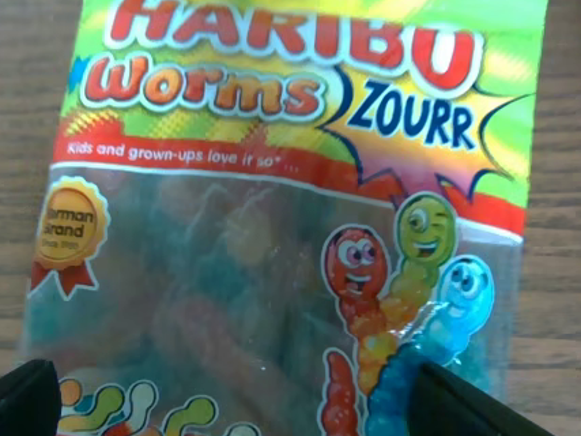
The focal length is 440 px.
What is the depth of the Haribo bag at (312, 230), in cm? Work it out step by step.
Physical span ≈ 12.9 cm
Endpoints: (37, 230), (521, 230)
Span in the image = 521 − 37 = 484 px
Depth = focal length × physical span / span in the image = 440 × 12.9 / 484 = 11.7 cm
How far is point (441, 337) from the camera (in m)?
0.108
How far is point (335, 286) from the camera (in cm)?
10.9
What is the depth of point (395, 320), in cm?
10.8
